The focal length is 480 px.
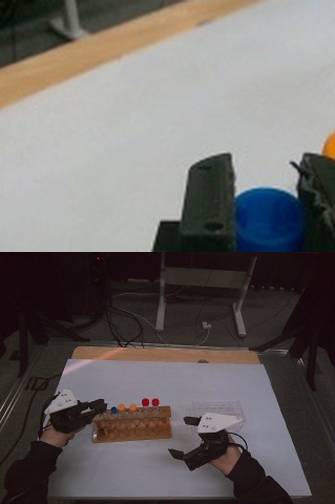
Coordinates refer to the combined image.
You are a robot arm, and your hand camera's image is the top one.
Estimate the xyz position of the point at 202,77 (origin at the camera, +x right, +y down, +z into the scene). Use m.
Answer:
(0.032, -0.041, 0.425)

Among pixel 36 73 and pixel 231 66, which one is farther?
pixel 36 73

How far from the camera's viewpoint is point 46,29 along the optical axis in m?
2.061

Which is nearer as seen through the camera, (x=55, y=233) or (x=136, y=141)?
(x=55, y=233)

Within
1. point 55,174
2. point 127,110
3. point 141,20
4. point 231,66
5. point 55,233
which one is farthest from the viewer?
point 141,20

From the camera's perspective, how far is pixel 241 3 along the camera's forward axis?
621 millimetres

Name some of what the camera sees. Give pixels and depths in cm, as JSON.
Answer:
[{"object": "blue-capped tube", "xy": [265, 231], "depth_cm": 9.4}]

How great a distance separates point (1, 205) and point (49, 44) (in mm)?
1720

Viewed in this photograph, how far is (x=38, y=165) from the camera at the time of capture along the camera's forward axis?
0.334m

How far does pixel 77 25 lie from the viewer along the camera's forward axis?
6.365ft

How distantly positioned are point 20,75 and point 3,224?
0.224 meters

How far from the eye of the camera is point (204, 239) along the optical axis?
0.074 metres

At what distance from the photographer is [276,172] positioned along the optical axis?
317mm

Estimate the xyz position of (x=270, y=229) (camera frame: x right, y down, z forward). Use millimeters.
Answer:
(21, 21, 94)

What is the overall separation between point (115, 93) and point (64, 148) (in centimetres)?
8.0

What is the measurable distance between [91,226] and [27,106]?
0.150m

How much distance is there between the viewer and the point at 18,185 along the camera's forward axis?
0.317 meters

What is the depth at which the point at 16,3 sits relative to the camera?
2.294 m
